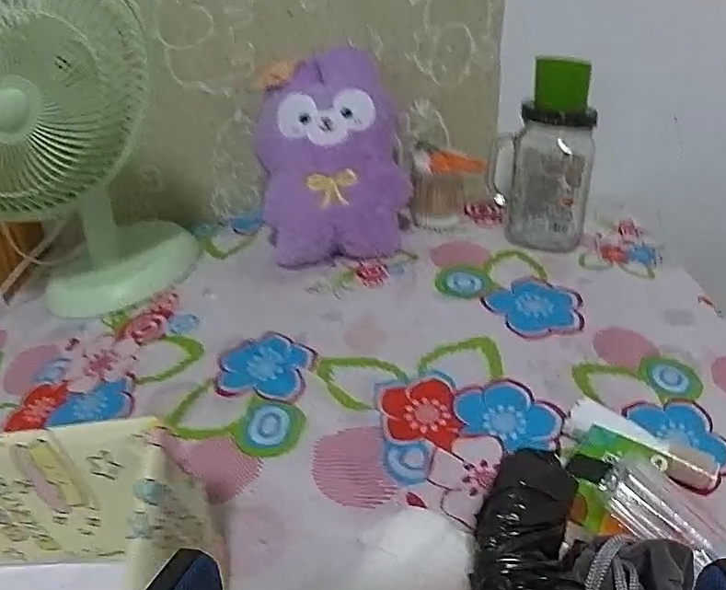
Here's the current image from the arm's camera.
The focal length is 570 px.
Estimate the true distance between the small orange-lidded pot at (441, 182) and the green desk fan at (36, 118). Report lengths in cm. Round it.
Around 38 cm, point to point.
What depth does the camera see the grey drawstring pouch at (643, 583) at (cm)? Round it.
Somewhere near 19 cm.
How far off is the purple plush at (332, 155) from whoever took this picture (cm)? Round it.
Around 51 cm.
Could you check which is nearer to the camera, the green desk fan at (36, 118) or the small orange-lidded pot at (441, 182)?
The green desk fan is closest.
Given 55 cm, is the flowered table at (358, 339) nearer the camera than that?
Yes.
